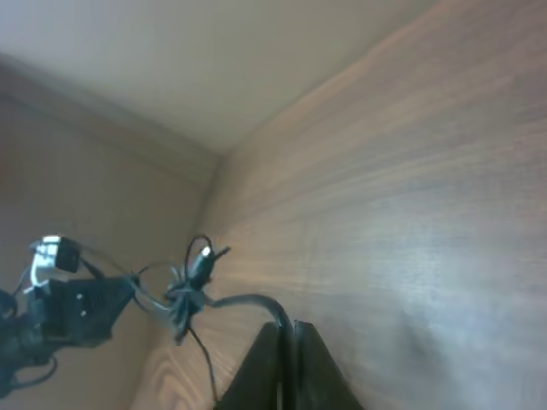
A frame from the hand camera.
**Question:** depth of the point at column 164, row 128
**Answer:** About 41.1in from the camera.

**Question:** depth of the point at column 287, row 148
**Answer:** About 27.2in from the camera.

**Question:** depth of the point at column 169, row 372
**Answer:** About 31.6in from the camera.

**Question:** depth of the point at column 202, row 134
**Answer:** About 40.1in from the camera.

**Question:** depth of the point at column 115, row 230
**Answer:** About 38.3in from the camera.

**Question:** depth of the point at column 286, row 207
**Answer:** About 23.7in from the camera.

